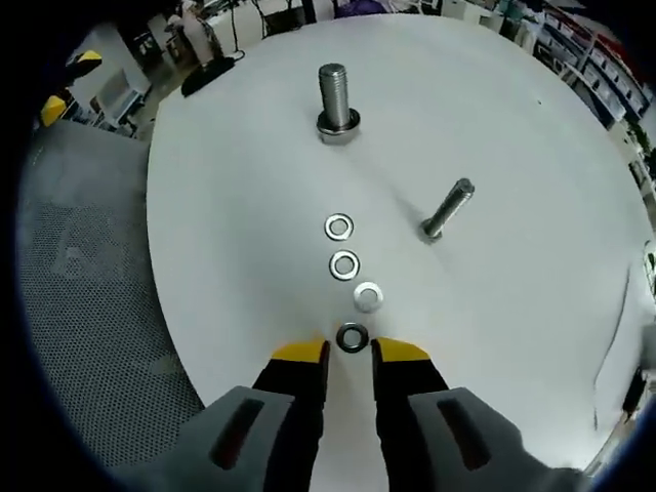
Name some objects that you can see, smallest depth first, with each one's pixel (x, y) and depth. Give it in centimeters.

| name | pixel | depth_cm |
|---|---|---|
| silver metal bolt | [462, 191] | 8.3 |
| silver metal washer | [352, 337] | 12.4 |
| silver metal washer | [368, 296] | 13.0 |
| silver metal washer | [340, 254] | 13.9 |
| silver metal washer | [336, 217] | 14.7 |
| silver metal bolt | [338, 123] | 14.9 |

